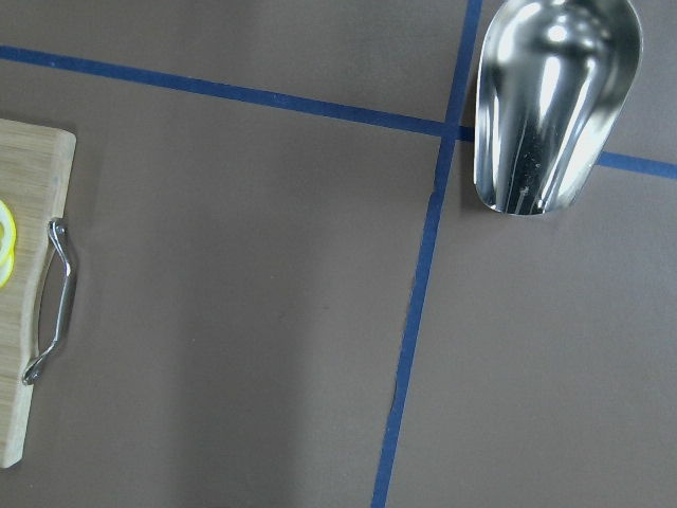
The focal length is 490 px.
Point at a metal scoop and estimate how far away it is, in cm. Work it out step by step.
Location: (555, 95)
Opposite edges: (476, 104), (620, 109)
Apparent span = sqrt((620 - 476)^2 + (109 - 104)^2) = 144 px
Actual span: about 9.0 cm
Distance from the camera = focal length * actual span / apparent span = 490 * 9.0 / 144 = 30.6 cm
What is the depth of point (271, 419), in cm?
35.3
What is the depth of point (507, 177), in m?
0.330
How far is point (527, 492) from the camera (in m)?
0.349
